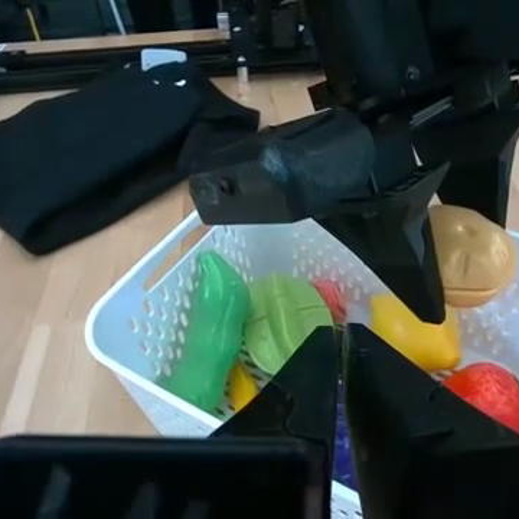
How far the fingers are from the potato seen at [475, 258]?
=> roughly 94 millimetres
